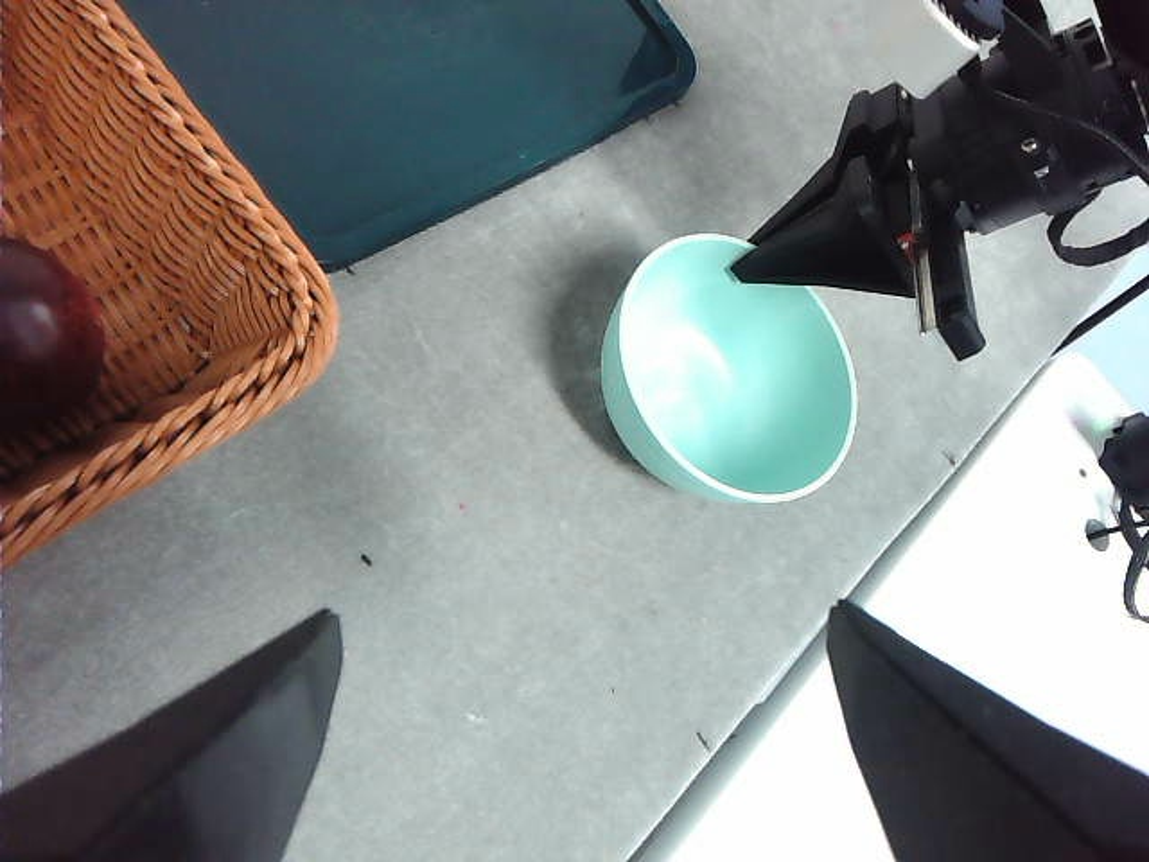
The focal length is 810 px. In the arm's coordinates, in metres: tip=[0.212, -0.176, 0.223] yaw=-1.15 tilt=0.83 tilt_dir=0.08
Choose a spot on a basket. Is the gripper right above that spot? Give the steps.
Basket: pixel (121, 180)
Spot straight below the gripper: (398, 723)
Offset right in the picture: about -0.119 m
Offset up in the picture: about 0.176 m
Picture right, in the arm's axes = (cos(yaw), sin(yaw)) = (cos(-1.15), sin(-1.15)) = (0.408, -0.913)
Picture up, in the arm's axes = (-sin(yaw), cos(yaw)) = (0.913, 0.408)
Move = offset right * picture right + offset up * picture up = -0.119 * (0.408, -0.913) + 0.176 * (0.913, 0.408) = (0.112, 0.180) m
Target = tip + move = (0.212, -0.176) + (0.112, 0.180) = (0.324, 0.004) m
Distance to move = sqrt(0.112^2 + 0.180^2) = 0.212 m
Lined up (within 0.02 m)? 0.212 >= 0.02, so no
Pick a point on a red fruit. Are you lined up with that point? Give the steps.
Red fruit: pixel (49, 315)
Spot straight below the gripper: (398, 723)
Offset right in the picture: about -0.122 m
Offset up in the picture: about 0.107 m
Picture right, in the arm's axes = (cos(yaw), sin(yaw)) = (cos(-1.15), sin(-1.15)) = (0.408, -0.913)
Picture up, in the arm's axes = (-sin(yaw), cos(yaw)) = (0.913, 0.408)
Move = offset right * picture right + offset up * picture up = -0.122 * (0.408, -0.913) + 0.107 * (0.913, 0.408) = (0.048, 0.155) m
Target = tip + move = (0.212, -0.176) + (0.048, 0.155) = (0.260, -0.021) m
Distance to move = sqrt(0.048^2 + 0.155^2) = 0.162 m
Lined up (within 0.02 m)? 0.162 >= 0.02, so no
